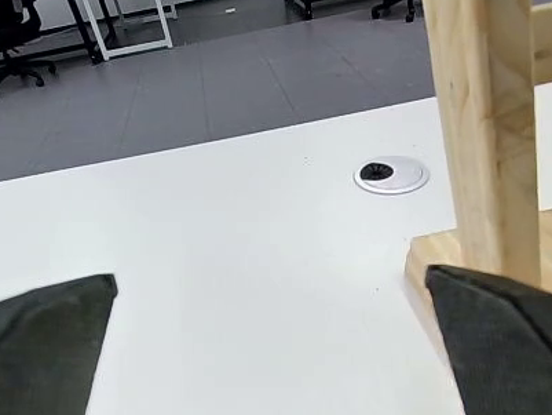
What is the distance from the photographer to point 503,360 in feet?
0.229

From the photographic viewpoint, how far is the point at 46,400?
0.213 feet

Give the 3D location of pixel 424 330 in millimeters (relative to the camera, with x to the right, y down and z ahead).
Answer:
(84, 69, 233)

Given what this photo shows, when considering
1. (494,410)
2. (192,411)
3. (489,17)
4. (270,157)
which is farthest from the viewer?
(270,157)

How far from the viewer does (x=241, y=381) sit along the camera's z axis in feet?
0.706

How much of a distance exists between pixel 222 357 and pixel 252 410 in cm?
3.9

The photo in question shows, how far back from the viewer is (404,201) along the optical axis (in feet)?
1.118

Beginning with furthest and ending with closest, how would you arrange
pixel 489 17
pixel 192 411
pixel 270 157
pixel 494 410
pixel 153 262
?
pixel 270 157, pixel 153 262, pixel 192 411, pixel 489 17, pixel 494 410

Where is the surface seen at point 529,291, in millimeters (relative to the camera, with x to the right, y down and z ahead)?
(43, 15, 73)

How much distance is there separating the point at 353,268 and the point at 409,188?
108 mm

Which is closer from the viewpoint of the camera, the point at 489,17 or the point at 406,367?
the point at 489,17

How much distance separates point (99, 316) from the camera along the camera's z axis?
0.089m

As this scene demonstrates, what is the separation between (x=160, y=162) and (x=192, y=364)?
27.4cm

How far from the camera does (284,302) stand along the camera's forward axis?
26.2 cm

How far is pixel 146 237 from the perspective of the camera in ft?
1.107

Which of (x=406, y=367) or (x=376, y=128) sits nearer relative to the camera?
(x=406, y=367)

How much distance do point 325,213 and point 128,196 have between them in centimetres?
19.2

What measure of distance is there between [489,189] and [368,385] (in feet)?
0.383

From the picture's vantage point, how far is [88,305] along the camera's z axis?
0.084 m

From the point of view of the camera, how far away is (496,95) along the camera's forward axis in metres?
0.133

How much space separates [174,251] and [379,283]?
6.12 inches

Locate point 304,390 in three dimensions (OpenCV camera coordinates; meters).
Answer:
(0.015, 0.095, 0.207)

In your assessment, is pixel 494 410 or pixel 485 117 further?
pixel 485 117
